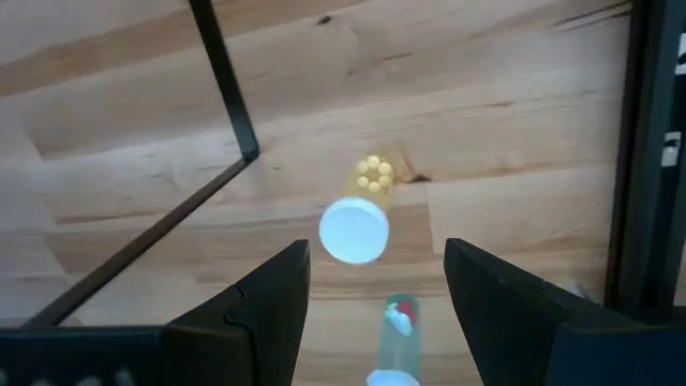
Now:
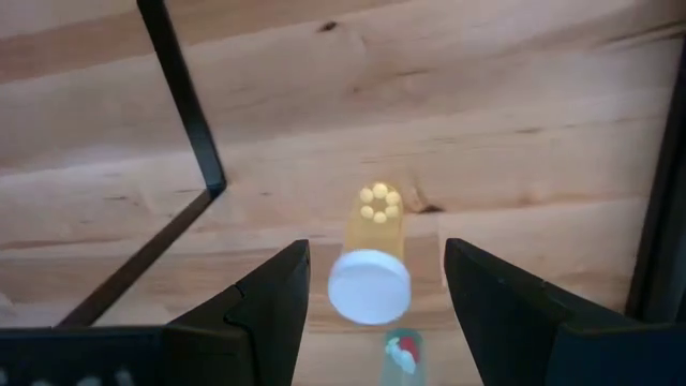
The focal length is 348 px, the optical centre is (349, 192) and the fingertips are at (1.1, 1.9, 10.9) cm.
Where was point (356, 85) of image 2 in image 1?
[350, 69]
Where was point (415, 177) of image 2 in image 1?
[403, 149]
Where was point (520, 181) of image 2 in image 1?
[497, 151]
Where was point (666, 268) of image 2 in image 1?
[632, 228]
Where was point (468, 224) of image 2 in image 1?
[454, 193]
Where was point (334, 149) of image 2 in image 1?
[335, 126]
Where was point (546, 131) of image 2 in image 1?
[516, 104]
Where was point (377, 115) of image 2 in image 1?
[369, 94]
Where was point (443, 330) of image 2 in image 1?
[437, 296]
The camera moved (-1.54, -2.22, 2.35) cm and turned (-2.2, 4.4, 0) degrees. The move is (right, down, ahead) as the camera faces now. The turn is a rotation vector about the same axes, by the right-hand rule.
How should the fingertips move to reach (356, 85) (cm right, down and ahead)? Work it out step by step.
Same point in image 1: (350, 69)
Lens distortion: small
Without the rotation = (350, 69) rotated by (2.2, -4.4, 0) degrees = (323, 53)
Shift in x = 323 - 356 = -33 px
Pixels from centre = 323 - 349 = -26 px
Depth = (focal length * move right - pixels from centre * move ahead) / shift = (348 * (-1.54) - (-26) * 2.35) / (-33) = (-535.92 - (-61.1)) / (-33) = -474.82 / (-33) = 14.4 cm
Right of the camera = (x - centre x) * depth / focal length = (356 - 349) * 14.4 / 348 = 0.3 cm
Down from the camera = (y - centre y) * depth / focal length = (85 - 192) * 14.4 / 348 = -4.4 cm
Offset = (right, down, depth) - fingertips = (0.3, -4.4, 14.4) - (1.1, 1.9, 10.9) = (-0.8, -6.3, 3.5) cm
If I closed now, would that point be between the fingertips? no
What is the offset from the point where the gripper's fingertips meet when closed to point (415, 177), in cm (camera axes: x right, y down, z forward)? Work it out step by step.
Same point in image 1: (403, 149)
Lens distortion: small
Without the rotation = (403, 149) rotated by (2.2, -4.4, 0) degrees = (376, 136)
Shift in y = 136 - 177 = -41 px
Pixels from centre = 136 - 192 = -56 px
Depth = (focal length * move down - pixels from centre * move ahead) / shift = (348 * (-2.22) - (-56) * 2.35) / (-41) = (-772.56 - (-131.6)) / (-41) = -640.96 / (-41) = 15.6 cm
Right of the camera = (x - centre x) * depth / focal length = (415 - 349) * 15.6 / 348 = 3.0 cm
Down from the camera = (y - centre y) * depth / focal length = (177 - 192) * 15.6 / 348 = -0.7 cm
Offset = (right, down, depth) - fingertips = (3.0, -0.7, 15.6) - (1.1, 1.9, 10.9) = (1.9, -2.6, 4.7) cm
If I closed now, would that point be between the fingertips? no
